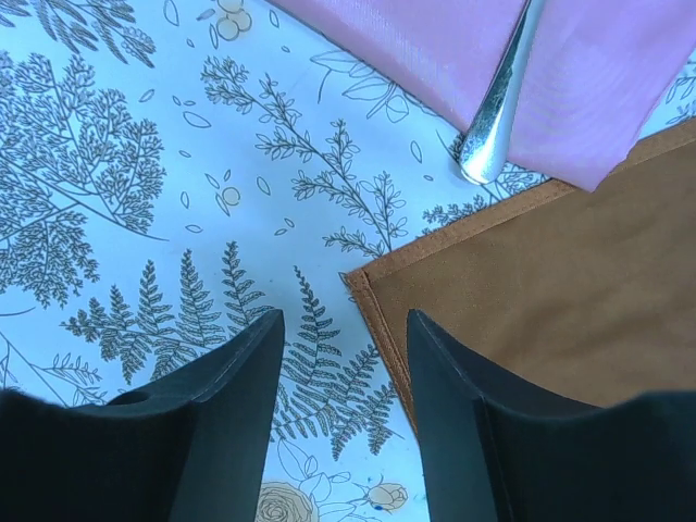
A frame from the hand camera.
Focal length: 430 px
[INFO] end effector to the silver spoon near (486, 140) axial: 6 centimeters.
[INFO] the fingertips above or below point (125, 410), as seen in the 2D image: Above.
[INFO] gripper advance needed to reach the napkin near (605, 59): 7 centimeters.
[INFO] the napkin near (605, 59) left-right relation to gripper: Right.
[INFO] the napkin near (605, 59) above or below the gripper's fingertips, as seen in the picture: Above.
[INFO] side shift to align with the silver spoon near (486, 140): 5 centimeters right.
